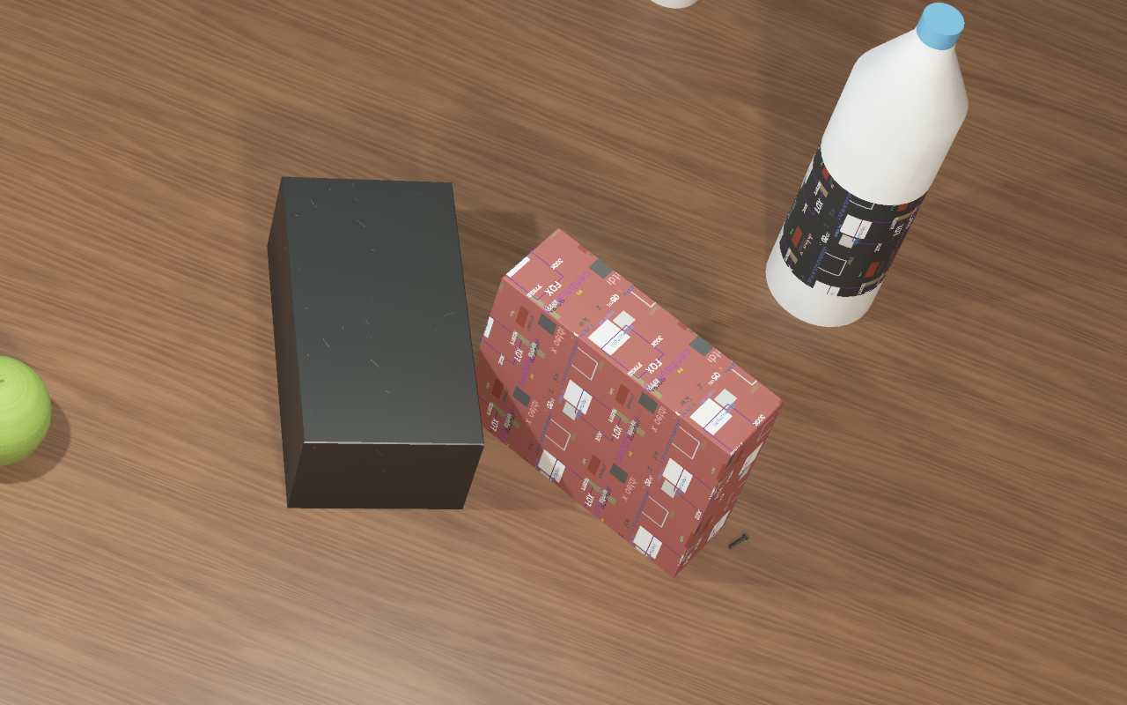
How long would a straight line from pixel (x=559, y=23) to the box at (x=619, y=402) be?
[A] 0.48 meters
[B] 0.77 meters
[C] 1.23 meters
A
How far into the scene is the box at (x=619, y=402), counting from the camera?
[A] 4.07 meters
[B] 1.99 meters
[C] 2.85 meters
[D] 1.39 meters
B
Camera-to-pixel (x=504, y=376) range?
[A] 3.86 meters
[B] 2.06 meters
B
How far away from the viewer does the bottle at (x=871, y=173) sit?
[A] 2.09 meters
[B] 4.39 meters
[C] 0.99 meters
A
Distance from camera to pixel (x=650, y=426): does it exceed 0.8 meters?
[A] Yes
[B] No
A
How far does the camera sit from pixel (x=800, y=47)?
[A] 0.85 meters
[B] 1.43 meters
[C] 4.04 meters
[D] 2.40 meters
D
